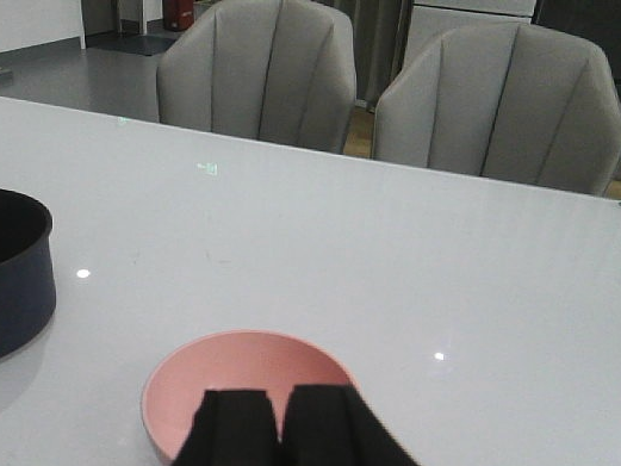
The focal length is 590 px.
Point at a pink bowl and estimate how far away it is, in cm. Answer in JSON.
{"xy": [235, 376], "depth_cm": 42.4}
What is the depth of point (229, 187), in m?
0.799
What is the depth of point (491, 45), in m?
1.204
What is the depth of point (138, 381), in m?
0.455
